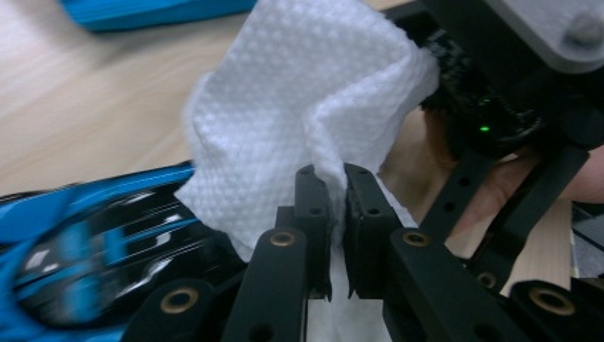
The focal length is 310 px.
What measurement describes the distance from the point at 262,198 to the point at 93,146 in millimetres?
103

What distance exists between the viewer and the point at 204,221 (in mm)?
96

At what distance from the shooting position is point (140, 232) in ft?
0.341

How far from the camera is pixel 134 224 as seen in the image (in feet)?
0.347

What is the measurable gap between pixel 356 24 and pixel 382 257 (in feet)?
0.220

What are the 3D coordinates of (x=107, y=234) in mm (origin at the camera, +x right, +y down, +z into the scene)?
(-66, 21, 104)

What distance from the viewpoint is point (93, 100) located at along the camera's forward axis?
15.8 centimetres

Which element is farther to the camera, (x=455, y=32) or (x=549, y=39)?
(x=455, y=32)

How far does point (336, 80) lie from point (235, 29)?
0.455 feet

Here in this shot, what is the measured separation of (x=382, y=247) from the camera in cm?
7.3

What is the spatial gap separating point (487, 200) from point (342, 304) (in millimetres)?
69

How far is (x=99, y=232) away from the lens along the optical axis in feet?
0.342

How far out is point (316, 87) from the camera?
0.104m

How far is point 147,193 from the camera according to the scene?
11.5 cm

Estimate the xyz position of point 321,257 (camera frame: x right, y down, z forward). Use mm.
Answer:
(5, 21, 76)

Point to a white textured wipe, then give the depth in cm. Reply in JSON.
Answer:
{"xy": [306, 107], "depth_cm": 10.8}

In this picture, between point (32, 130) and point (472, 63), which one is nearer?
point (472, 63)
